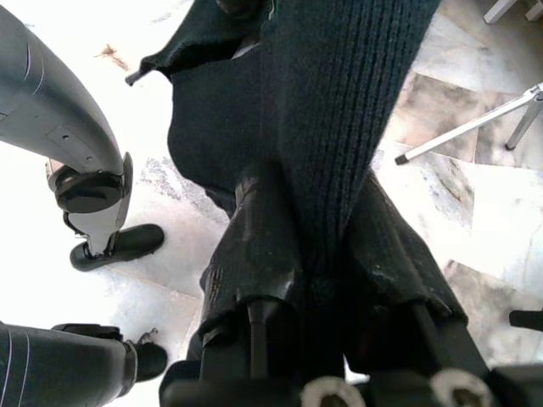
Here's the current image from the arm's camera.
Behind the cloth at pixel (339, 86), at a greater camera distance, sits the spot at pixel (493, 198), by 0.975 metres.
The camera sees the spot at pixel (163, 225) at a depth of 0.789 metres.
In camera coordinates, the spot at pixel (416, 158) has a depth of 1.022 metres.
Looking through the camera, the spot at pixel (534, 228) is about 1.029 metres away.
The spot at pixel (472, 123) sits 0.890 metres from the camera.
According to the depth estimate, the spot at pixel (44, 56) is 0.277 metres from the camera.
